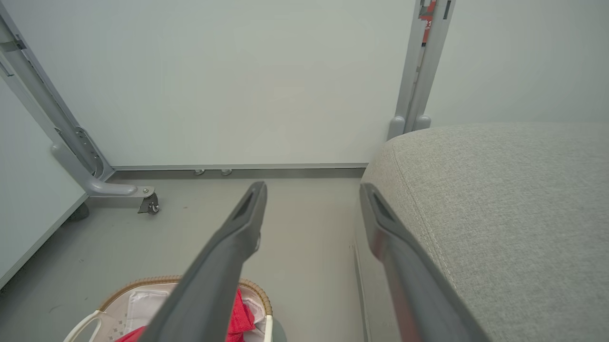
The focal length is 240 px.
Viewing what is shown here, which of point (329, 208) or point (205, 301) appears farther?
point (329, 208)

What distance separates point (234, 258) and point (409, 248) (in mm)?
56

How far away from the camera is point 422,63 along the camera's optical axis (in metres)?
0.553

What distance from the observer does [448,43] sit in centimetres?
52.0

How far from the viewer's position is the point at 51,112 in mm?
631

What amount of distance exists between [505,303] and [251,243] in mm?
211

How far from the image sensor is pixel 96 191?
684mm

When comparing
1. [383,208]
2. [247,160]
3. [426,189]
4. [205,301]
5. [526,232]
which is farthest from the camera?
[247,160]

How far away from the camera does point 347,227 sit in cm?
64.9

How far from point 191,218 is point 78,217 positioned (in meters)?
0.383

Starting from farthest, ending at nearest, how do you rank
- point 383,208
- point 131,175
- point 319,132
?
point 131,175
point 319,132
point 383,208

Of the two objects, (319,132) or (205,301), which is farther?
(319,132)

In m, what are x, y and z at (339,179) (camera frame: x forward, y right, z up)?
(0.798, 0.125, -0.034)

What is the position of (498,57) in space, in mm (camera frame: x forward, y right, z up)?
(528, 459, 265)

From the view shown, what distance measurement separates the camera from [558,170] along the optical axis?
9.93 inches

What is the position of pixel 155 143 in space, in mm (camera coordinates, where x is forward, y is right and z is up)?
(730, -468, 85)

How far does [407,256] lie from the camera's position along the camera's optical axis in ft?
0.232

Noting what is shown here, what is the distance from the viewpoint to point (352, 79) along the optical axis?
0.580 metres

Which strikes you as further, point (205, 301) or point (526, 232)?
point (526, 232)

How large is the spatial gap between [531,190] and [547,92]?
55.5 cm

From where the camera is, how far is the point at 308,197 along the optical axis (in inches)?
29.21

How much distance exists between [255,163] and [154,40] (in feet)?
1.354

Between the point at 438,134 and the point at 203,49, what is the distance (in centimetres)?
53.8
